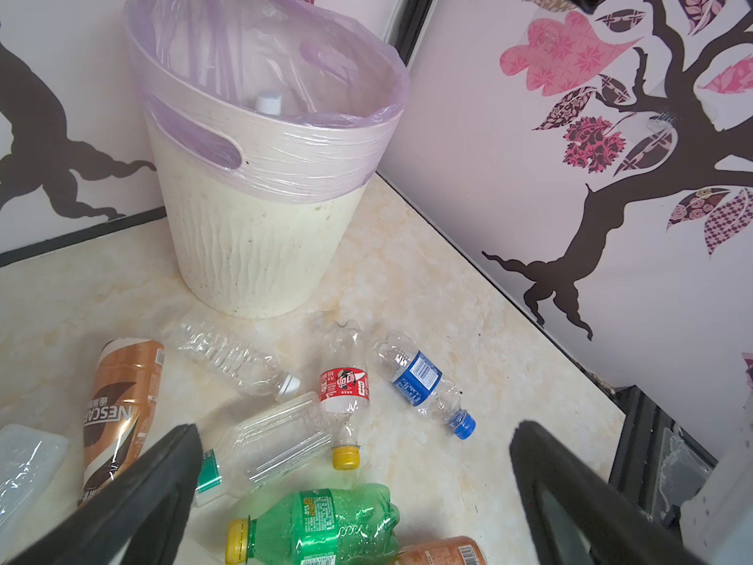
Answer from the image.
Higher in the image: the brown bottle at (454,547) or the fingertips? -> The fingertips are higher in the image.
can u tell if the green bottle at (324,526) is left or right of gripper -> Left, judging by the image.
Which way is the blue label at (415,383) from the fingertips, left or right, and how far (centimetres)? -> Around 8.4 centimetres to the right.
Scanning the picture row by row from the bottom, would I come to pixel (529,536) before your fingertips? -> Yes.
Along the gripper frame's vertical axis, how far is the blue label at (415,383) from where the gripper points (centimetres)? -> The gripper's vertical error to the blue label at (415,383), expressed in its own frame, is 24.4 centimetres down.
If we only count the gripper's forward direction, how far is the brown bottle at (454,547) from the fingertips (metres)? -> About 0.108 metres along the axis.
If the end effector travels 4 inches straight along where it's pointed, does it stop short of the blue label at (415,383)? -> yes
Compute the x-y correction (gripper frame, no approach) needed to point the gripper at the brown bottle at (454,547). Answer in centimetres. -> Move 10.2 centimetres to the right and 30.1 centimetres down.
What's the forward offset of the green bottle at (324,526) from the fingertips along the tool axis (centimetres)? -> 10.3 centimetres from the fingertips.
